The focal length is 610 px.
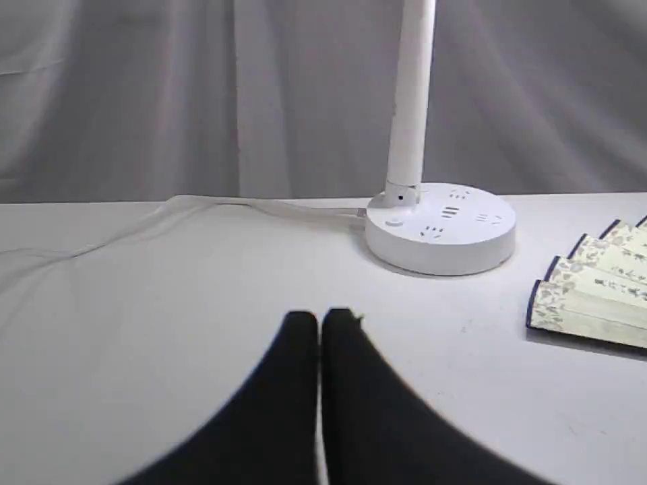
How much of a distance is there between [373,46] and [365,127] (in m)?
0.183

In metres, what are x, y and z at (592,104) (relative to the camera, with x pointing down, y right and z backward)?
(-0.320, 0.620, -1.406)

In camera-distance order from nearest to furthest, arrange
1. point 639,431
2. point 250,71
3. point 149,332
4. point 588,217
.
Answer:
point 639,431
point 149,332
point 588,217
point 250,71

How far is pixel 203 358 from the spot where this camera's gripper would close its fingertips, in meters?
0.354

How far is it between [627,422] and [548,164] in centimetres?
115.9

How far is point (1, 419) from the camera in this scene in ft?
1.340

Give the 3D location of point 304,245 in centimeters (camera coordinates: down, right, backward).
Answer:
(0.3, -1.9, -61.0)

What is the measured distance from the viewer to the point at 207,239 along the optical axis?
62.9 centimetres

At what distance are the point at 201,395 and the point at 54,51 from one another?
1208 millimetres

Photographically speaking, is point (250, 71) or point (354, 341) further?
point (250, 71)

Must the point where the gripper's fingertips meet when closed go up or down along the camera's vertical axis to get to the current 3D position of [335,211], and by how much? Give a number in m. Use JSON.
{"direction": "up", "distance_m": 0.056}

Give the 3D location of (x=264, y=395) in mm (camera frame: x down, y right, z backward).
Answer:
(21, -8, -84)

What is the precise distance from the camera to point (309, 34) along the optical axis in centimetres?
130.5

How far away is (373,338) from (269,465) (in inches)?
16.25

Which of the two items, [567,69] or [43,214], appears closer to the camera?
[43,214]

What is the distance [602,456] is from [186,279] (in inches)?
14.07

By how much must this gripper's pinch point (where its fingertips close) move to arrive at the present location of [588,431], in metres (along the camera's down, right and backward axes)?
(0.093, 0.163, -0.263)

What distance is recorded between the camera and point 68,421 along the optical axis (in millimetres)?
406

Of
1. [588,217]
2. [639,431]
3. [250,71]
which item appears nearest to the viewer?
[639,431]

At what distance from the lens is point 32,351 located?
0.471 meters

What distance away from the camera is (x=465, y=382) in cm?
42.7

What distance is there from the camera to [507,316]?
493 mm

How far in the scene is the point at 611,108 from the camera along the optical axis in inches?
55.55

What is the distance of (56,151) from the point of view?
1.456 m

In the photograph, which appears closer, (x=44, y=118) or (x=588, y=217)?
(x=588, y=217)

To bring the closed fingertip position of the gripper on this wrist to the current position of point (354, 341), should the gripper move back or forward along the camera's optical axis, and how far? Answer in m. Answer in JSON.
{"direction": "back", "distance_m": 0.021}

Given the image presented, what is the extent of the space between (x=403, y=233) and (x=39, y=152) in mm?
1202
